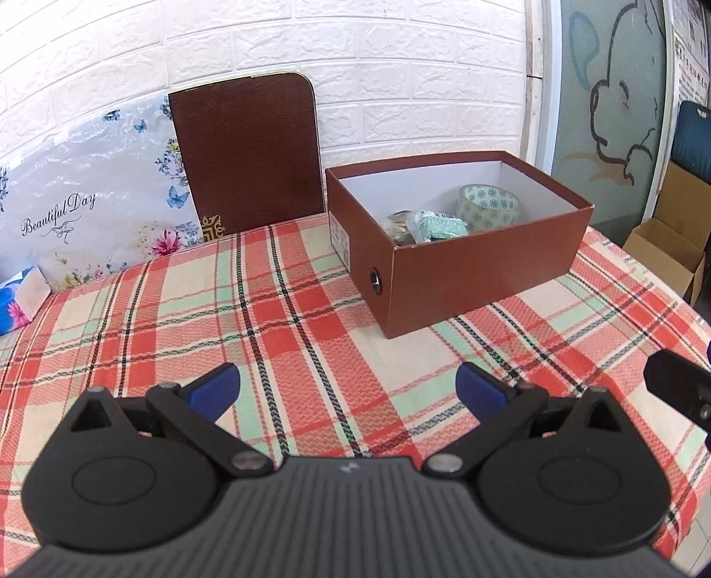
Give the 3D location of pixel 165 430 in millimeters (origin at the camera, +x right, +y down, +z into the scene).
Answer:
(-50, 40, 76)

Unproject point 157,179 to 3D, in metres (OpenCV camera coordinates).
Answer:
(-0.275, -0.157, 0.410)

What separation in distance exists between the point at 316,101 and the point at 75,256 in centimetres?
46.4

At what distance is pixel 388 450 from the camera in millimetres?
218

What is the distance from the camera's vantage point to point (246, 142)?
1.422 feet

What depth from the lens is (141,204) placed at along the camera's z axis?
41.9cm

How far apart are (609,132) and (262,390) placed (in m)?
1.083

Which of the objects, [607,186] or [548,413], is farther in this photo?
[607,186]

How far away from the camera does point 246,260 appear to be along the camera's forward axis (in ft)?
1.379

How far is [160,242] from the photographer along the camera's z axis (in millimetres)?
461

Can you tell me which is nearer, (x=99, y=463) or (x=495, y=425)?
(x=99, y=463)

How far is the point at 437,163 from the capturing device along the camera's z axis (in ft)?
1.343

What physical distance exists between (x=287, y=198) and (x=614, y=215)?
1.132m

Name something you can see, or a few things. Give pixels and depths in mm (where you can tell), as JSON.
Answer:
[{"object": "green-and-white packet", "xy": [437, 226], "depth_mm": 325}, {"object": "plaid tablecloth", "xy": [285, 311], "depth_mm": 345}, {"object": "blue tissue pack", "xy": [19, 302]}, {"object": "brown cardboard box", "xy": [480, 271], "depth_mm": 290}]

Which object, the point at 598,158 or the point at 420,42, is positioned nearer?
the point at 420,42

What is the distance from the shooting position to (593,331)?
284 mm

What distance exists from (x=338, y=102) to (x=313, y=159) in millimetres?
104

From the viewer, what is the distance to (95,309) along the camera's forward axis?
1.176 feet
